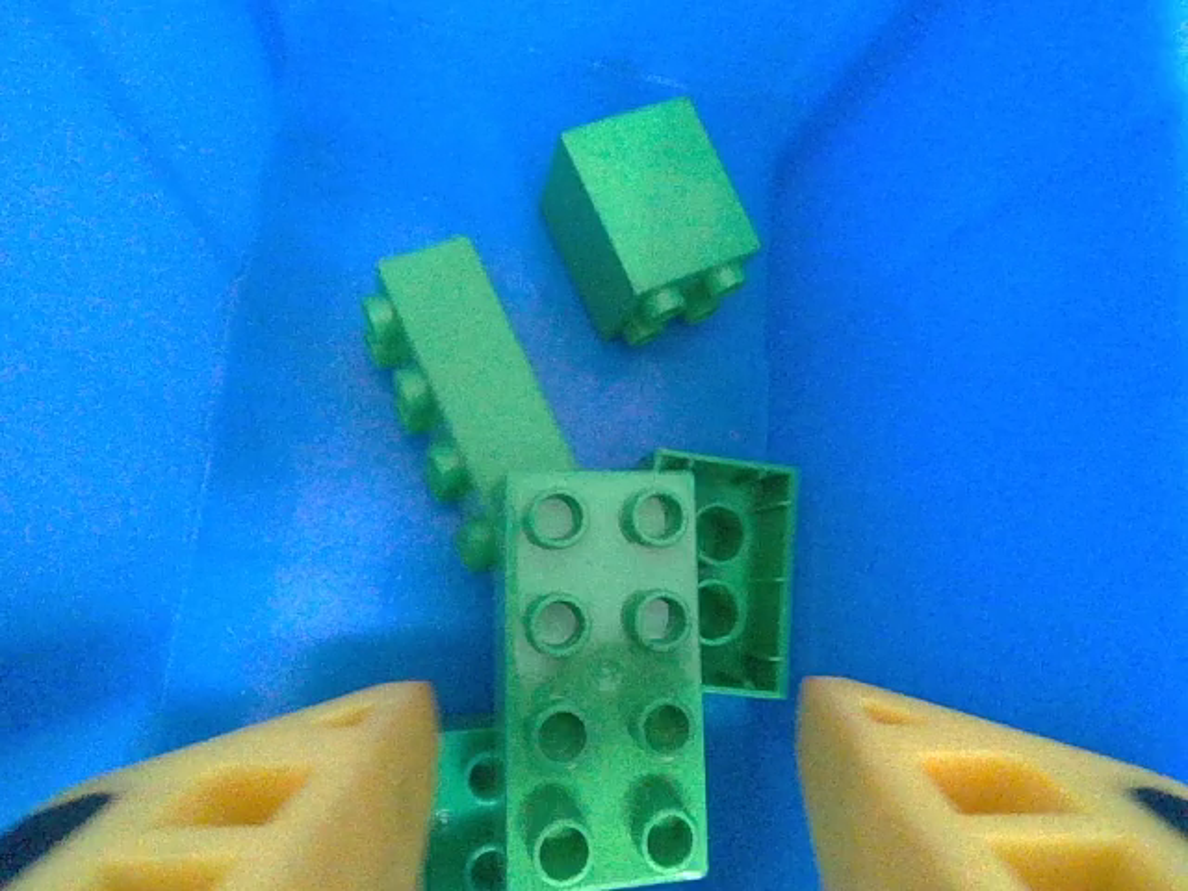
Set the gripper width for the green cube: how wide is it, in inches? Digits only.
1.7
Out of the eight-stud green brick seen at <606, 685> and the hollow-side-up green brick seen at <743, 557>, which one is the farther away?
hollow-side-up green brick
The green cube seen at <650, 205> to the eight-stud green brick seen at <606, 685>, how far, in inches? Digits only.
3.8
